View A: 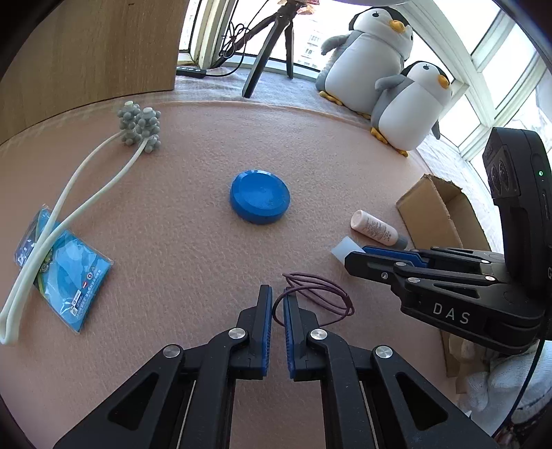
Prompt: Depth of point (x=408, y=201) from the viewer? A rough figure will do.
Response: 234 millimeters

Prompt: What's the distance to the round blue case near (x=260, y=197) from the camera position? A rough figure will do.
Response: 167 millimeters

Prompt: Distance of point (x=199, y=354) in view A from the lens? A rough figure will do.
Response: 68 millimeters

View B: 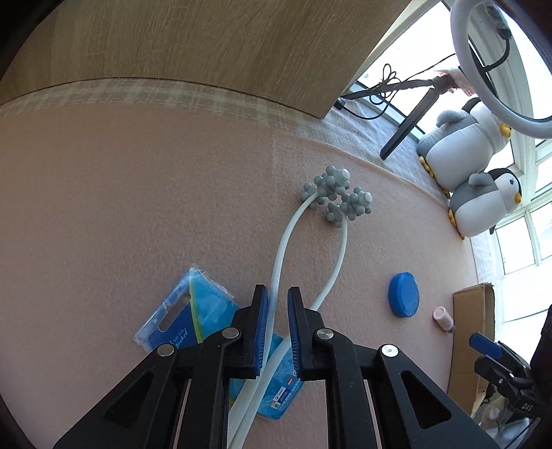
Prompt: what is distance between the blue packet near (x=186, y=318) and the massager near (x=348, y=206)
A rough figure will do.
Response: 140 millimeters

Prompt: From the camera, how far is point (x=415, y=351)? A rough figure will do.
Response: 189 millimeters

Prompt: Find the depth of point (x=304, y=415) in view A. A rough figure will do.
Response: 108 millimeters

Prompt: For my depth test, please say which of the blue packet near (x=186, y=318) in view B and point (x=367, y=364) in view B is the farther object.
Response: the blue packet near (x=186, y=318) in view B

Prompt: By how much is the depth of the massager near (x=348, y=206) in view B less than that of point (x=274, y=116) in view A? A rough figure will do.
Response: 100 millimeters

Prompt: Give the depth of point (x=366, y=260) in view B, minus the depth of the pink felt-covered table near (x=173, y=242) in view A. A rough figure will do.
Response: 53 millimeters

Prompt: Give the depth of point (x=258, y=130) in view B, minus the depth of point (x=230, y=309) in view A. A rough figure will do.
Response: 57 millimeters

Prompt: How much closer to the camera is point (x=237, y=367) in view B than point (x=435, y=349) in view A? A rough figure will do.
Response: 106 millimeters

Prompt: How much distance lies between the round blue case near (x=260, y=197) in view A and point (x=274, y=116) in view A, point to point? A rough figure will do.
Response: 164 millimeters

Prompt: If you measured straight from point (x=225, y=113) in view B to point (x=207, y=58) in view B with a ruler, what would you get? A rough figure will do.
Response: 71 millimeters

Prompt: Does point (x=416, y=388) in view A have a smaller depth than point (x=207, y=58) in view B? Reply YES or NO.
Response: YES

